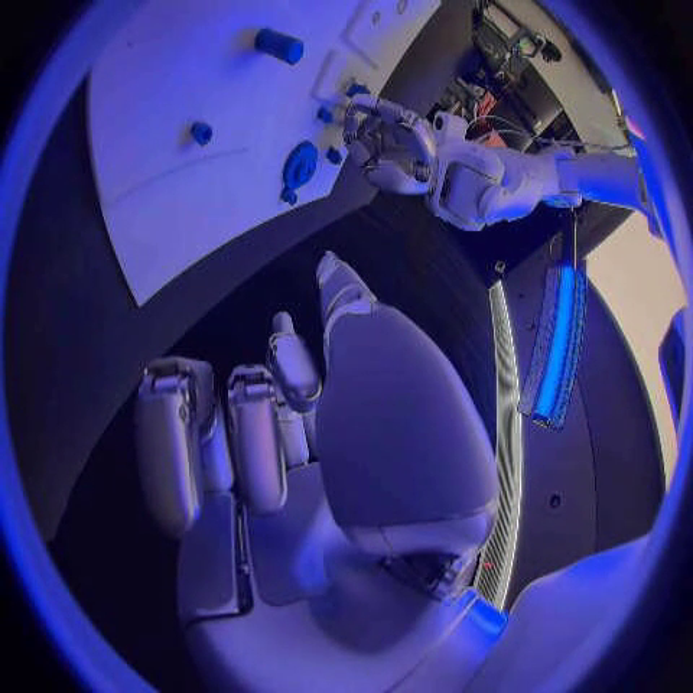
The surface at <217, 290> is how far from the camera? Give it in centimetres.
Somewhere near 29 cm.
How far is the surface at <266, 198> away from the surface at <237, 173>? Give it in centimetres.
About 8 cm apart.
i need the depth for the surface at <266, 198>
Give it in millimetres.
I'd estimate 237 mm.
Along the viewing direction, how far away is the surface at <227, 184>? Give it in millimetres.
Estimated at 160 mm.
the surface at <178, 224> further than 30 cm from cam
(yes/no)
no
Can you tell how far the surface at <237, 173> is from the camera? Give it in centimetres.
16 cm or so.
